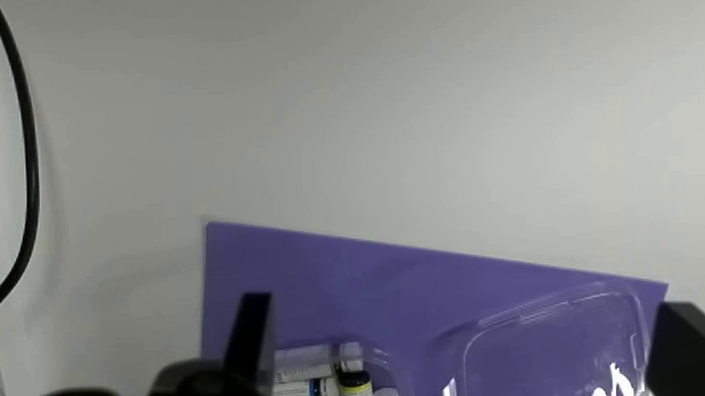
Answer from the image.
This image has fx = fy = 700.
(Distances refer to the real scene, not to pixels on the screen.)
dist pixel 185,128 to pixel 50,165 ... 10.3cm
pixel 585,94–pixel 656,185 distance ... 7.9cm
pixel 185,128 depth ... 47.7cm
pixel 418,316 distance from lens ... 51.2cm
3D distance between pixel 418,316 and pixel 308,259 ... 9.1cm
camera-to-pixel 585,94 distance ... 45.2cm
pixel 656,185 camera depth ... 46.8cm
